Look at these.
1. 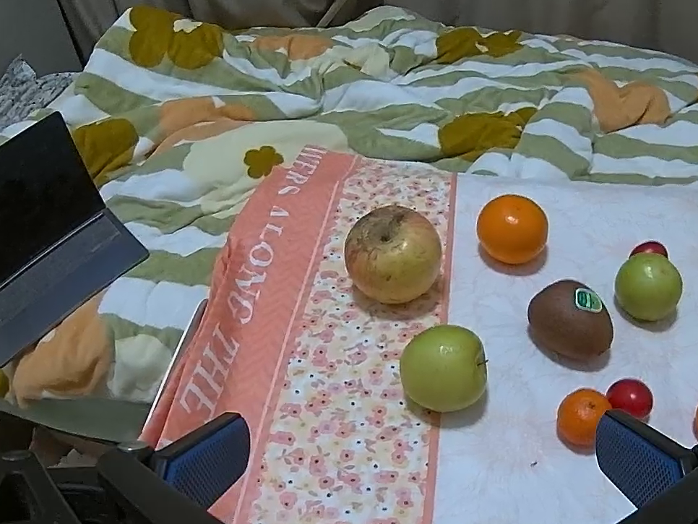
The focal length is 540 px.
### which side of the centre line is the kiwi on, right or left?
Right.

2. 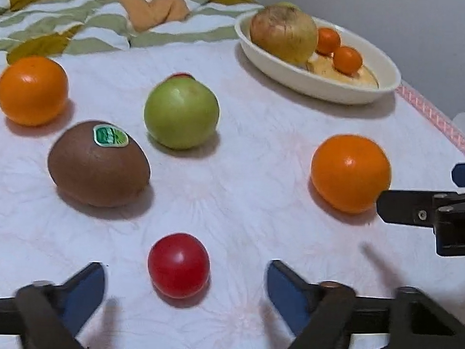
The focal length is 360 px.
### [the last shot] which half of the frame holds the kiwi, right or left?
Left.

